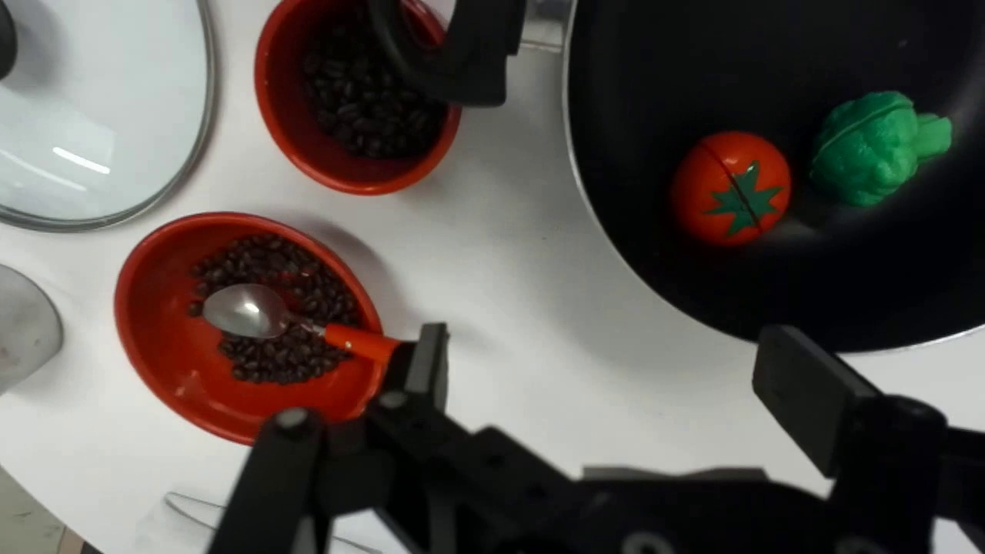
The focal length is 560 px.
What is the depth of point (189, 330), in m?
0.381
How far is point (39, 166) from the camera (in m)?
0.354
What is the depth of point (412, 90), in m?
0.287
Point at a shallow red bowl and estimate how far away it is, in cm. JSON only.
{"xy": [169, 339], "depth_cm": 37.0}
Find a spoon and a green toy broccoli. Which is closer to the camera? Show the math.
Spoon: pixel (244, 308), depth ≈ 36.2 cm
Green toy broccoli: pixel (877, 139), depth ≈ 26.6 cm
Depths: 26.6 < 36.2
Closer: green toy broccoli
